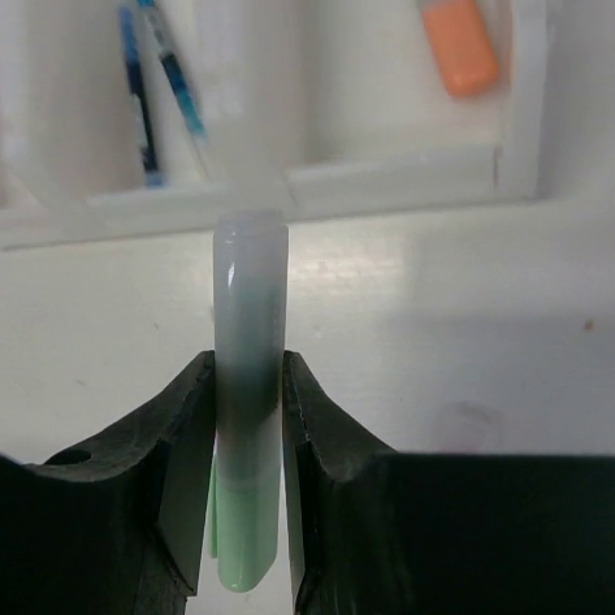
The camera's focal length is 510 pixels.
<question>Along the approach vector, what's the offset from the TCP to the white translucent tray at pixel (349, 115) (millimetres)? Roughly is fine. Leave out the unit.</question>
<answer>166</answer>
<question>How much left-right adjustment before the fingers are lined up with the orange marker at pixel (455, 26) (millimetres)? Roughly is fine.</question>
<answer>right 89</answer>
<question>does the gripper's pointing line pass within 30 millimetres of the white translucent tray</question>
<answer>no</answer>
